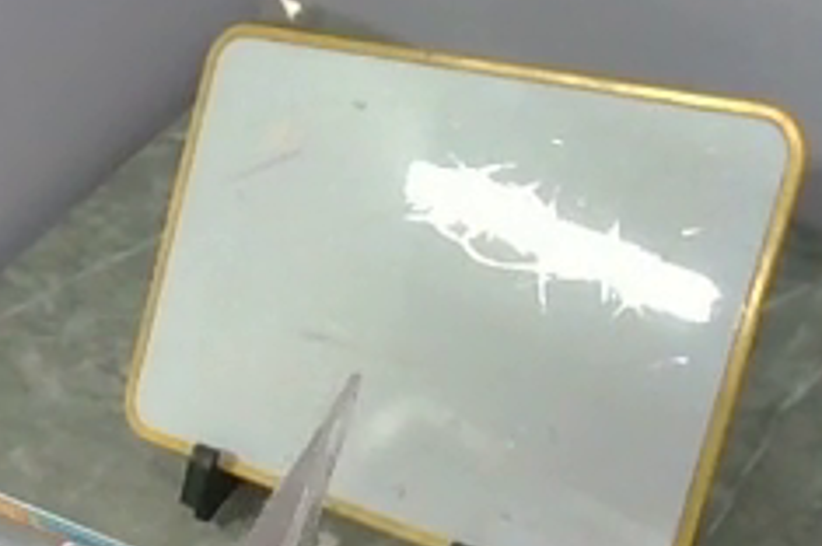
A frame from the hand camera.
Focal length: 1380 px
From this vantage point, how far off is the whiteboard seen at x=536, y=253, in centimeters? 58.4 centimeters
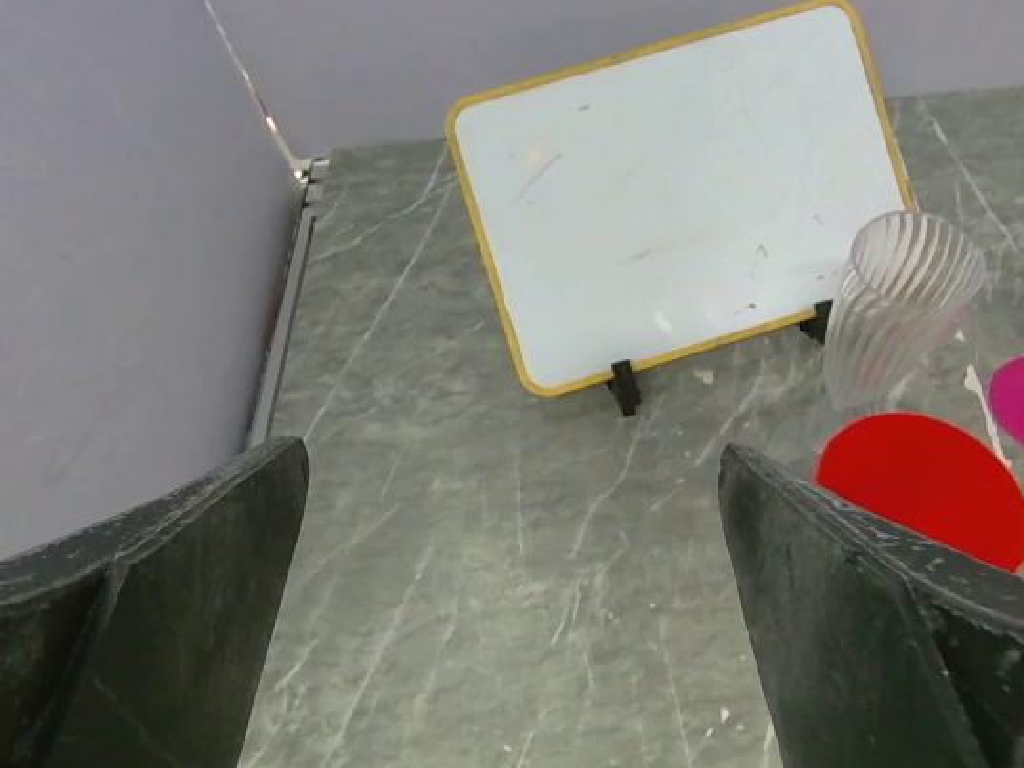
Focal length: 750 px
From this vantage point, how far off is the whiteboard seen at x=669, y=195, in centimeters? 51.5 centimeters
